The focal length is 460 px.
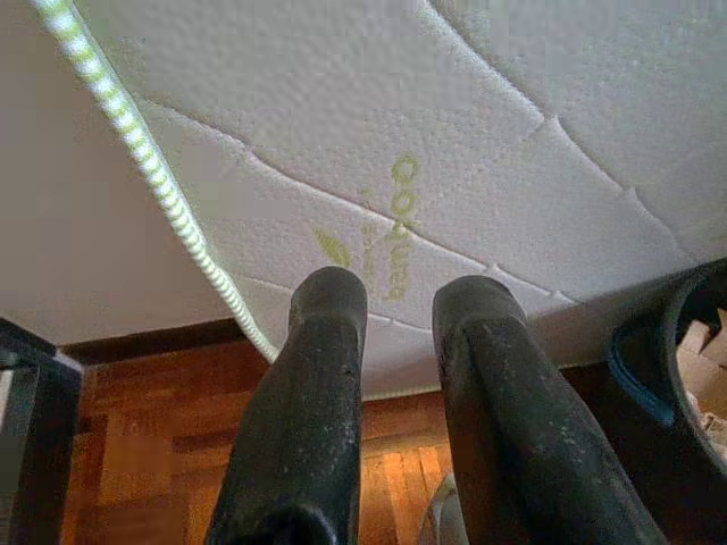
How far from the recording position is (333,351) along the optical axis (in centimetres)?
7.0

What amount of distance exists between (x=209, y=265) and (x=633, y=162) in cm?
26.3

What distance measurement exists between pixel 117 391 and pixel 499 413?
789 millimetres

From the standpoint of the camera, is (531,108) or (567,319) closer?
(531,108)

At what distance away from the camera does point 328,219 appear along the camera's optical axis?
0.272 meters

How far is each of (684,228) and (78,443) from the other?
81.3cm

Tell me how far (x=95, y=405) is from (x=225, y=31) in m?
0.721

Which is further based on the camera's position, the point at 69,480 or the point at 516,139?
the point at 69,480

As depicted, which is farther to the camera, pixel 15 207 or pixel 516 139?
pixel 15 207

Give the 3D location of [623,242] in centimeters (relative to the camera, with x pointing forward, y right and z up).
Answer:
(36.7, 20.2, 2.2)

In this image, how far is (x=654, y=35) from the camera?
0.194m

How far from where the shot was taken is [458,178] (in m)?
0.257

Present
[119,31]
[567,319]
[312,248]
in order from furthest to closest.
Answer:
1. [567,319]
2. [312,248]
3. [119,31]

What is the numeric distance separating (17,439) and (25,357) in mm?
113

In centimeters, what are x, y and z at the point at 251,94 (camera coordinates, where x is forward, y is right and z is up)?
(18.8, -4.8, 7.2)

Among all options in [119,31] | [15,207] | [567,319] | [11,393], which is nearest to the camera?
[119,31]

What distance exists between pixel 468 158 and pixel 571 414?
20.0cm

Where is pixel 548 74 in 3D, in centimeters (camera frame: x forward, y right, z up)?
(20.3, 7.9, 8.6)

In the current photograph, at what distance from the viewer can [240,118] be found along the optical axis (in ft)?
0.648

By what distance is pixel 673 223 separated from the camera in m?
0.352

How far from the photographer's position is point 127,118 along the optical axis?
0.186 metres

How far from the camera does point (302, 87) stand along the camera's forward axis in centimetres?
18.9

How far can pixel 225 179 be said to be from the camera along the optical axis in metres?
0.229
